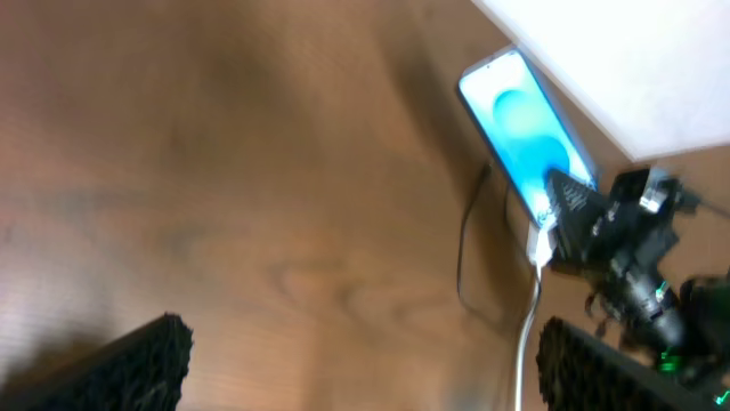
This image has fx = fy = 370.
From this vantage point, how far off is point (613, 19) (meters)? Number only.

0.655

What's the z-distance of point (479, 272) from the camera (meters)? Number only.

0.617

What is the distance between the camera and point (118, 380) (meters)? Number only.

0.072

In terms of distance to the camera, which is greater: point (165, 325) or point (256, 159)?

point (256, 159)

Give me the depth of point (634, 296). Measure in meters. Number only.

0.323

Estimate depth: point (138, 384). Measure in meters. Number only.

0.079

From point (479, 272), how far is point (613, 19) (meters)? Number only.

0.511

